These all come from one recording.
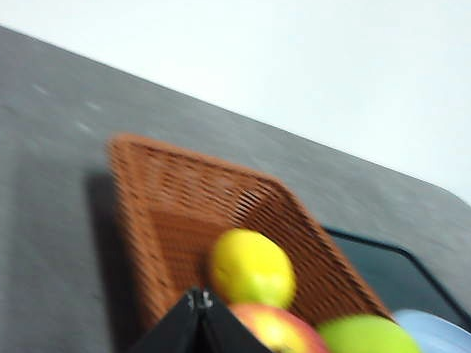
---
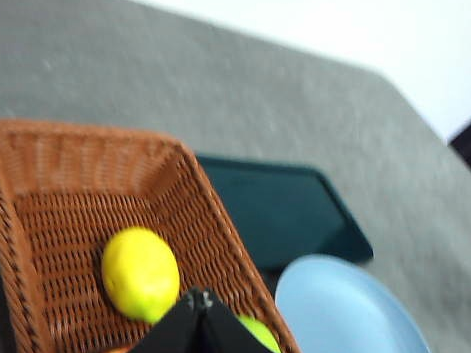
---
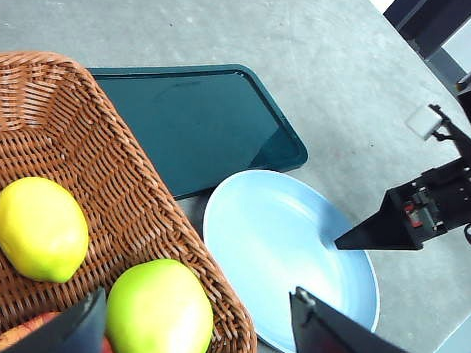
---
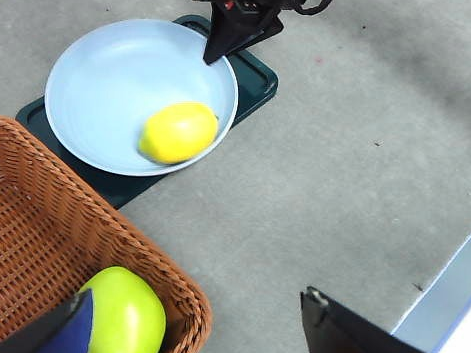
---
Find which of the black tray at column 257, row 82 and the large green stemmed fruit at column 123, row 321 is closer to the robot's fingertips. The large green stemmed fruit.
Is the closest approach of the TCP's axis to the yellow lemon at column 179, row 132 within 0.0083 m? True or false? False.
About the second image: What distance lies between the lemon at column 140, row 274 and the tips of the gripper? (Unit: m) 0.198 m.
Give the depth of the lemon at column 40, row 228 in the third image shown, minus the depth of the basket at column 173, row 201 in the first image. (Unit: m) -0.127 m.
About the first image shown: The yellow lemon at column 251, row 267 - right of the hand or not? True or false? True.
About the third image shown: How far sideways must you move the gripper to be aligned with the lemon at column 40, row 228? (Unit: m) 0.101 m to the left.
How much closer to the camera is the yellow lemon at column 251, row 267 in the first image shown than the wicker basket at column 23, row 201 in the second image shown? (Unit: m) 0.071 m.
